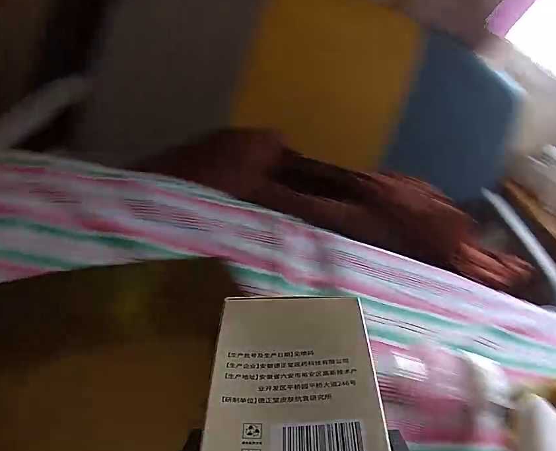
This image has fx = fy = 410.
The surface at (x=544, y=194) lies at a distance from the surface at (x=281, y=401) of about 148cm.
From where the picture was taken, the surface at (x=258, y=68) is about 92cm away.
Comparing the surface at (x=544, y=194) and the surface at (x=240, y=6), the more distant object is the surface at (x=544, y=194).
